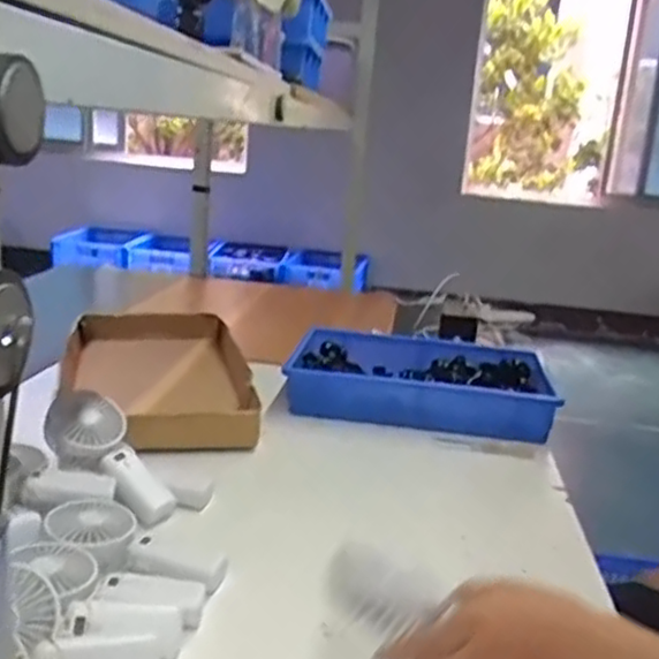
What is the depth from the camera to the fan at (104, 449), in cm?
89.3
